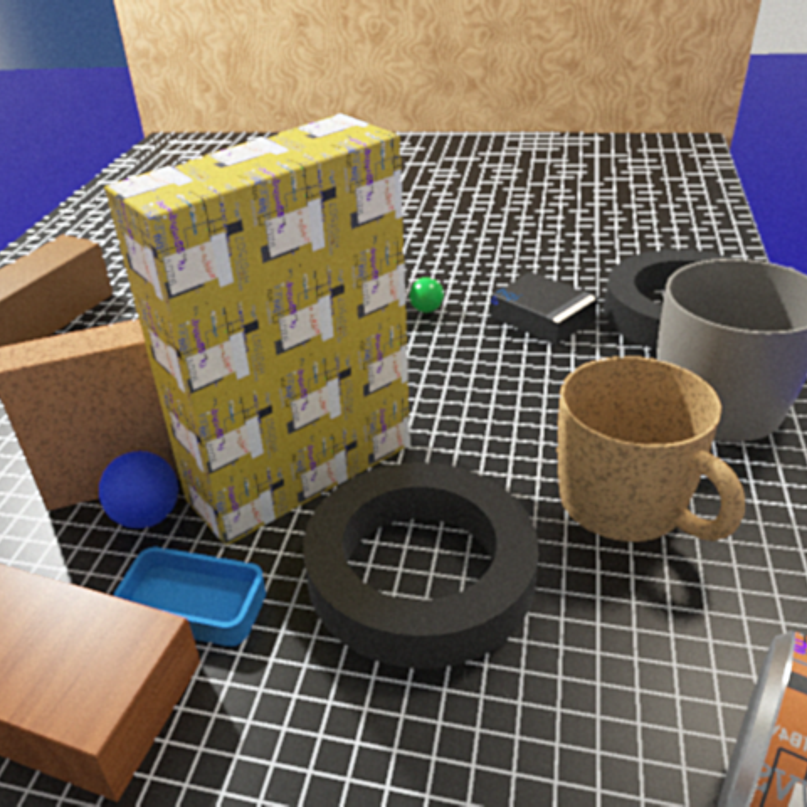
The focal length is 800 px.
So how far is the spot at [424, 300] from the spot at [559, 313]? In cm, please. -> around 10 cm
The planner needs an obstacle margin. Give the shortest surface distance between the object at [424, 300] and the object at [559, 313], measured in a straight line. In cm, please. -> around 4 cm
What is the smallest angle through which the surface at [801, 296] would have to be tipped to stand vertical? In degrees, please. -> around 1 degree
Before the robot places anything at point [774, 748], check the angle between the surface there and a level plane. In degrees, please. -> around 32 degrees
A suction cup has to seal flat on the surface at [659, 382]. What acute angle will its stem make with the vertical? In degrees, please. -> around 89 degrees
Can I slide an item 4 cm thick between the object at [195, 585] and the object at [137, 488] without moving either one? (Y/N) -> N
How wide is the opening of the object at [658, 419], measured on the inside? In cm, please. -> around 7 cm
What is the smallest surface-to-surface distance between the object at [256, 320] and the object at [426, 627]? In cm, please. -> around 2 cm
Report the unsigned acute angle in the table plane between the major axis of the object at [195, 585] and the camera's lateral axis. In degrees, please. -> around 12 degrees
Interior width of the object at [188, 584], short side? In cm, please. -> around 3 cm
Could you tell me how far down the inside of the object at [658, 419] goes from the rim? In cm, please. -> around 6 cm
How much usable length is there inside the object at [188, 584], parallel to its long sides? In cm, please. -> around 6 cm
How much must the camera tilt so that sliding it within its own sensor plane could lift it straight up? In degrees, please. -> around 37 degrees
